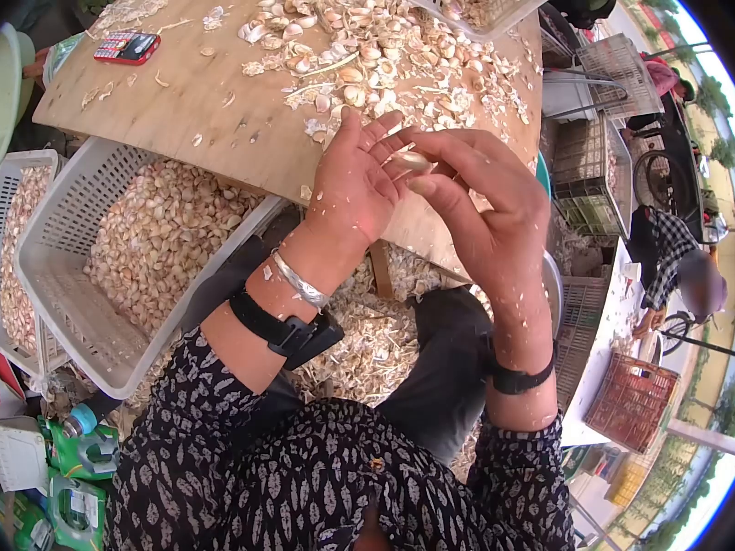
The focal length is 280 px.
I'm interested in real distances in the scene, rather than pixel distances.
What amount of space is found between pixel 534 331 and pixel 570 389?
96.6 centimetres

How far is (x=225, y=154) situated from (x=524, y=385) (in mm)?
394

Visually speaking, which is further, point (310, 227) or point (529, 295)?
point (310, 227)

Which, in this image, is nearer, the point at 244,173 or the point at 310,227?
the point at 310,227

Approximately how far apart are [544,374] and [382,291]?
35.6cm

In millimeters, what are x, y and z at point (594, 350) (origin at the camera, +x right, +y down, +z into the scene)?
(799, 253, 721)

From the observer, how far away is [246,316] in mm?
211

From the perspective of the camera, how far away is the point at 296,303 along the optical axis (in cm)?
21.8

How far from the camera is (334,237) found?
0.718 feet

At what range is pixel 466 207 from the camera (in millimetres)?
157

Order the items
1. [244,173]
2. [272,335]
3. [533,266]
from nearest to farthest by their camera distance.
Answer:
[533,266] < [272,335] < [244,173]

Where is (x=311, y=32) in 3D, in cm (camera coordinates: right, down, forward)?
(-7.2, -34.8, 28.4)

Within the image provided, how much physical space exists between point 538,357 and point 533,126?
472mm

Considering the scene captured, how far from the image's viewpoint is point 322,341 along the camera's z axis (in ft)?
0.883

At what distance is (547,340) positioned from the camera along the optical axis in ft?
0.639

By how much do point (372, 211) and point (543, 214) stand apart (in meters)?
0.138

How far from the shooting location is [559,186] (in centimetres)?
99.7

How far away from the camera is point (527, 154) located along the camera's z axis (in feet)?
1.408

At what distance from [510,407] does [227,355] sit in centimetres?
27.3

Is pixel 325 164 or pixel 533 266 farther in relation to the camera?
pixel 325 164

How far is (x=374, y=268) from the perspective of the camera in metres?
0.523

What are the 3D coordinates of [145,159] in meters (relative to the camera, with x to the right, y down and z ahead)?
(-0.492, -0.267, 0.449)

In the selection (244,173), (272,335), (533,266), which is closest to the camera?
(533,266)
